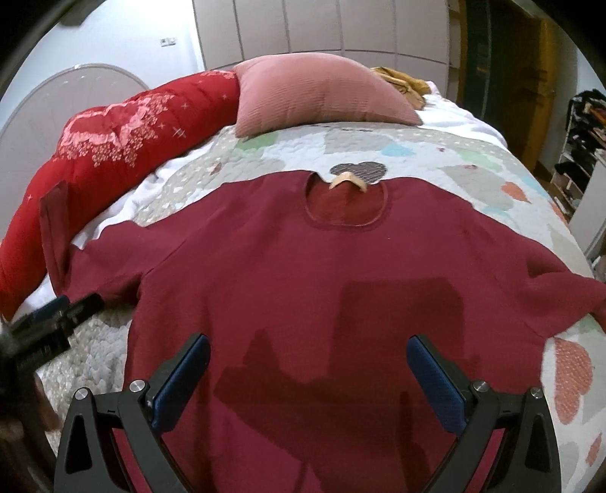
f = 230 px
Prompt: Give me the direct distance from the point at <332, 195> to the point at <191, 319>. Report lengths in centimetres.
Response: around 18.4 cm

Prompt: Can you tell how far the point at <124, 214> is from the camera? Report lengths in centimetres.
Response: around 29.7 cm

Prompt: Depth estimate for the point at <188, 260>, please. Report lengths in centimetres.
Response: around 20.1 cm

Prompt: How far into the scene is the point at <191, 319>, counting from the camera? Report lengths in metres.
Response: around 0.163 m

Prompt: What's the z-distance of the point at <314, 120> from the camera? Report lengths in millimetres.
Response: around 403 mm

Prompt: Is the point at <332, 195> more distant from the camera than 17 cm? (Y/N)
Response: Y

